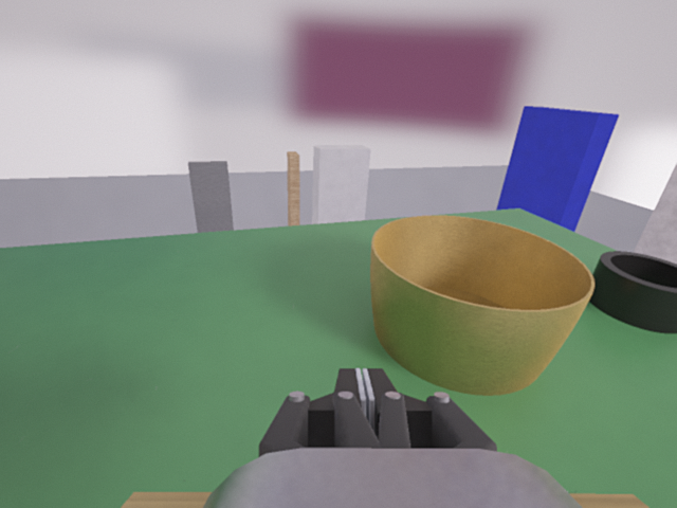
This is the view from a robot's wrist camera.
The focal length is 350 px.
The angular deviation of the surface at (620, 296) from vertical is 0°.
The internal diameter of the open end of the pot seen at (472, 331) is 17.5 centimetres.
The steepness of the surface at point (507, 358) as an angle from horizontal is 83°.
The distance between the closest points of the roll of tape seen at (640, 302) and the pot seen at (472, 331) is 9.7 centimetres.
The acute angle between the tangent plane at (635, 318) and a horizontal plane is 90°.
